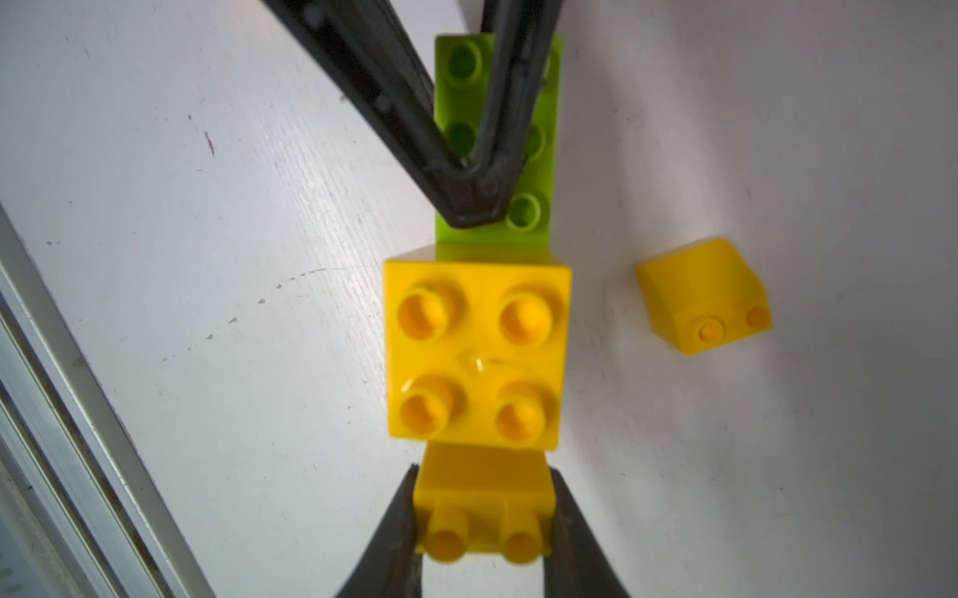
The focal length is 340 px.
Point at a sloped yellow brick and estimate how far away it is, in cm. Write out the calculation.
Pixel: (700, 295)
Opposite edges: (688, 245), (720, 345)
Apparent size = √((720 - 688)² + (345 - 245)²) = 105 px
Real size ≈ 4.0 cm
Depth = focal length · real size / apparent size = 340 · 4.0 / 105 = 13.0 cm
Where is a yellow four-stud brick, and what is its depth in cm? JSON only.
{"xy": [477, 352], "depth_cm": 6.6}
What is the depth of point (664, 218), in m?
0.143
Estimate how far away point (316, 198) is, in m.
0.154
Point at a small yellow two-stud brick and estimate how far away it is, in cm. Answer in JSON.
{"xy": [482, 492], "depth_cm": 7.5}
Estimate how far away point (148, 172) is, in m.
0.158
